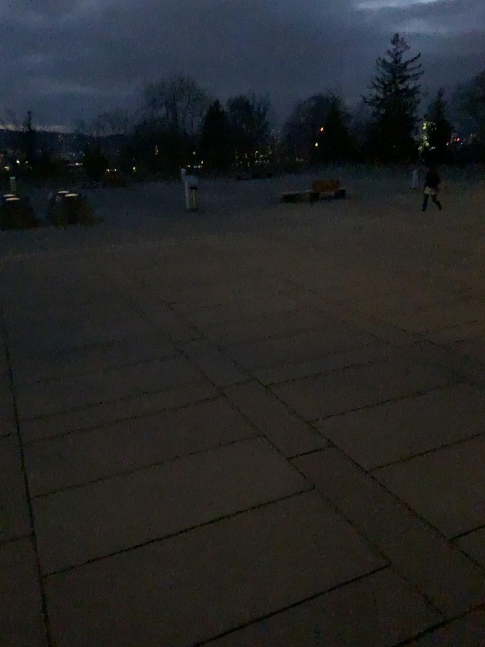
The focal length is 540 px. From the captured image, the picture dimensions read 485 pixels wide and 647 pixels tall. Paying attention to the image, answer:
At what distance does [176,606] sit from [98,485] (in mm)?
1136

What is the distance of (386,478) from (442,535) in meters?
0.58

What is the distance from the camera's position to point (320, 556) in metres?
2.87

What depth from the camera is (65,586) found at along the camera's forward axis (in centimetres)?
271

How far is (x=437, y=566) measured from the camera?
2770mm

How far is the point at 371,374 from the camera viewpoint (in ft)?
16.2

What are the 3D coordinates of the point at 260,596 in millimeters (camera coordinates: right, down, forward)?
(92, 1371, 2635)

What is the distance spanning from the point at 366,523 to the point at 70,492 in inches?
72.3

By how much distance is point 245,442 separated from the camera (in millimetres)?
3988

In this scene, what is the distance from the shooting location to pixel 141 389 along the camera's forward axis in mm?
4898

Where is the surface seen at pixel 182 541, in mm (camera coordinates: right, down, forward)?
(-332, 1252, 3004)

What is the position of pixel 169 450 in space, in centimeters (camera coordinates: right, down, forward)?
(-52, 97, 391)

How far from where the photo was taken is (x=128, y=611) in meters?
2.57

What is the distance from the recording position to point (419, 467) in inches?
141

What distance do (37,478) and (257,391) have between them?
1952 millimetres

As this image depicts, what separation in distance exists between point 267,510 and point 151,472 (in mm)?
873

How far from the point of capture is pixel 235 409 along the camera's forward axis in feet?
14.7
